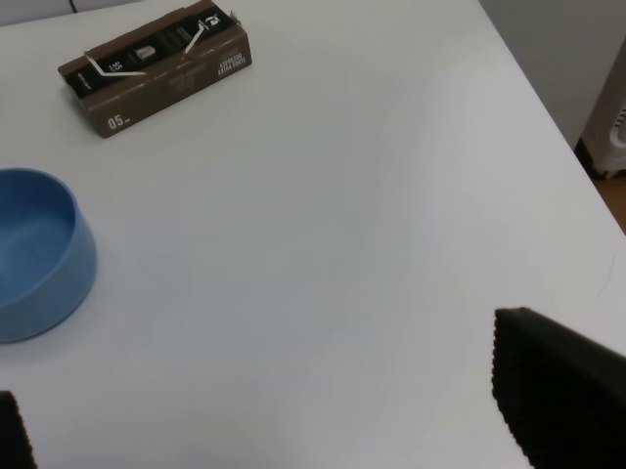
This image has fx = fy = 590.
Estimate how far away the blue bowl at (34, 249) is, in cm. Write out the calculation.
True size ≈ 10.2 cm
Edge pixels: (48, 174), (48, 330)
Apparent size = 330 − 174 = 156 px
Distance from the camera = focal length × true size ÷ apparent size = 590 × 10.2 ÷ 156 = 38.6 cm
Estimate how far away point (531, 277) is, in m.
0.39
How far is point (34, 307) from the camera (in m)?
0.35
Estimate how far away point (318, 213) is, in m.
0.43
